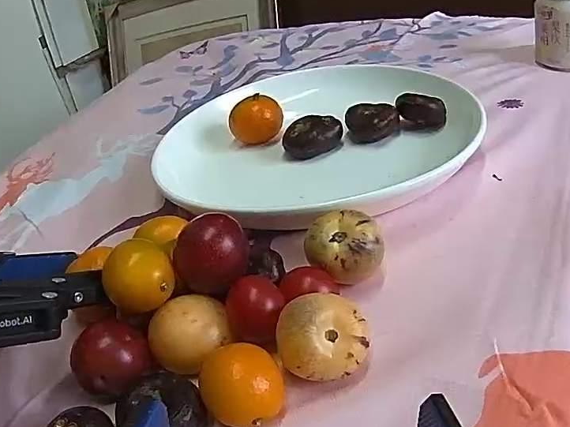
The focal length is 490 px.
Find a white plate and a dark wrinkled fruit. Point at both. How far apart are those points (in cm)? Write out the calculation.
White plate: at (202, 167), depth ≈ 38.9 cm
Dark wrinkled fruit: at (312, 135), depth ≈ 35.5 cm
Difference across the image ≈ 9.1 cm
Depth difference = 38.9 − 35.5 = 3.4 cm
Straight-line distance = √(difference across the image² + depth difference²) = √(9.1² + 3.4²) = 9.7 cm
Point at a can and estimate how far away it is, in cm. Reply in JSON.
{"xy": [557, 10], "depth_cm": 41.8}
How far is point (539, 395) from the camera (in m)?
0.183
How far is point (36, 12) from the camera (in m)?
1.244
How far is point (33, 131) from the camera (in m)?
1.366
